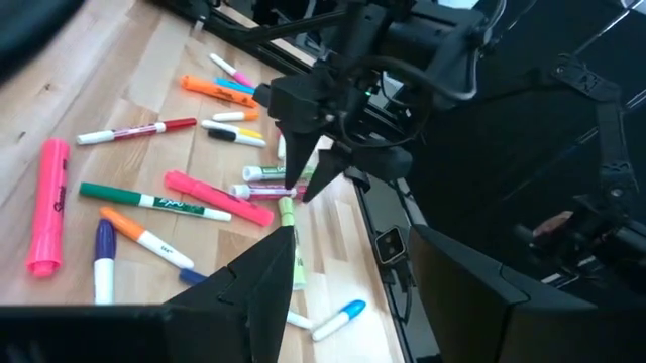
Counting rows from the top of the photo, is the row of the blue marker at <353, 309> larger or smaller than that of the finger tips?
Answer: larger
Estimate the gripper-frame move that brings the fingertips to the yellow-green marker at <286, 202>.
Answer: 6.0 centimetres to the left, 10.6 centimetres down, 28.2 centimetres forward
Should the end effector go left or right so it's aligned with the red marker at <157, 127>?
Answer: left
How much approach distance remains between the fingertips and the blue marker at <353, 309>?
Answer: ~20.2 centimetres
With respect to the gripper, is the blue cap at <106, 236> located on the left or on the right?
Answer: left
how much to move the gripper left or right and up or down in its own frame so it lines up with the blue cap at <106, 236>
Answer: 18.5 centimetres to the left, 7.2 centimetres down
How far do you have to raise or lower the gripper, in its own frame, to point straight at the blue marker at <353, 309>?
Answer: 20.2 centimetres down
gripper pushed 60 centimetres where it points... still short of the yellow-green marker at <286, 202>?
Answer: no
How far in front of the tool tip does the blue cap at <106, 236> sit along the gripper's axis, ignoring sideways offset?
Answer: ~13.2 centimetres
